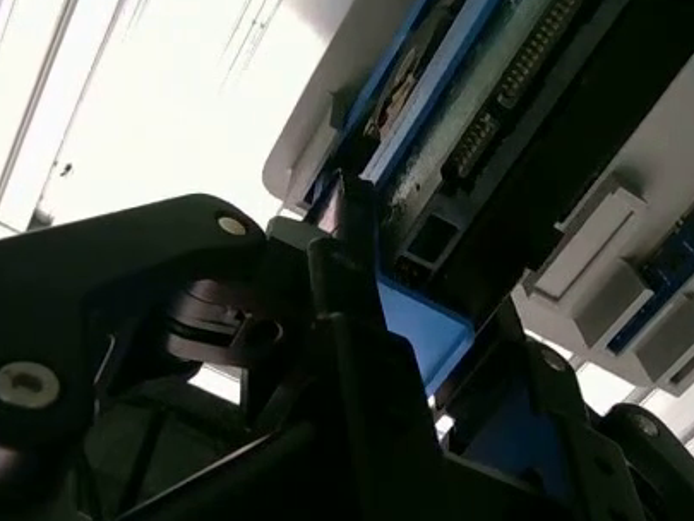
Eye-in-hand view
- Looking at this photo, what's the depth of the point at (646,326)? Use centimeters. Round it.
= 27
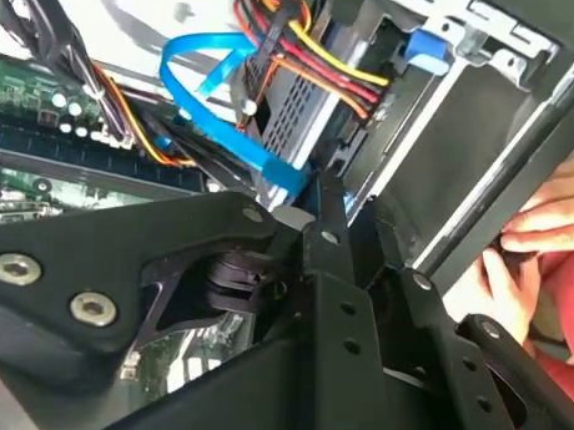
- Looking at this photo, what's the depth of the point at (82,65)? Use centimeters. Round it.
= 24
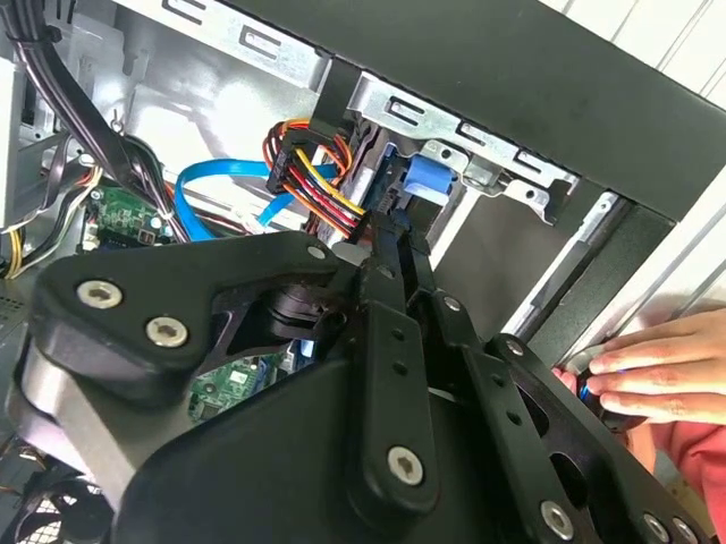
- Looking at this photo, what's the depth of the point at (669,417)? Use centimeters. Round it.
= 36
